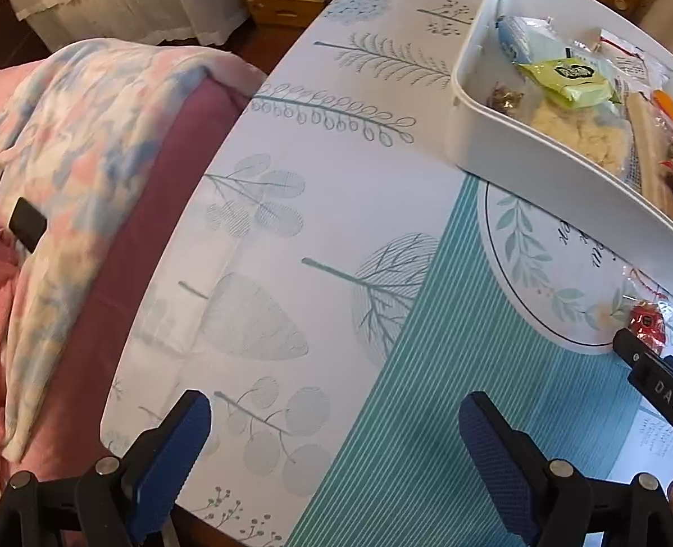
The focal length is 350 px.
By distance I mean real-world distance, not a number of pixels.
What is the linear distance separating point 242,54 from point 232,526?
55.16 inches

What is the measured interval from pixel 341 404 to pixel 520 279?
158mm

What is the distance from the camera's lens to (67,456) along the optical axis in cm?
43.6

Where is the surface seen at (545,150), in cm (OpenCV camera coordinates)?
(12.2, -7.5, 16.8)

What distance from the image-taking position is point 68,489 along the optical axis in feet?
0.18

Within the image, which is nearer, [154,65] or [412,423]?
[412,423]

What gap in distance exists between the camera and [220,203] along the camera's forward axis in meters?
0.27

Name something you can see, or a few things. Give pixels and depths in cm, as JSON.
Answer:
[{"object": "tray", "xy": [529, 163], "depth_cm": 19.0}, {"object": "tablecloth", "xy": [333, 236], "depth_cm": 25.1}]

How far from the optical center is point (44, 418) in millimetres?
397

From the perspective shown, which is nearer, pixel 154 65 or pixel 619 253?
pixel 619 253

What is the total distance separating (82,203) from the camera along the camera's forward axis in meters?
0.42

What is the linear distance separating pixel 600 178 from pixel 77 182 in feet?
2.13

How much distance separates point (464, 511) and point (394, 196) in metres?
0.24

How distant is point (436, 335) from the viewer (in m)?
0.23

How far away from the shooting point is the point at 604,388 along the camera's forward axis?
0.20 metres

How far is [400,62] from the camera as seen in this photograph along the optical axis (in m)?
0.28

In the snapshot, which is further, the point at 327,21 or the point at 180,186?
the point at 180,186

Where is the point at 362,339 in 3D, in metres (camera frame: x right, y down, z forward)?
(0.018, 0.045, 0.234)
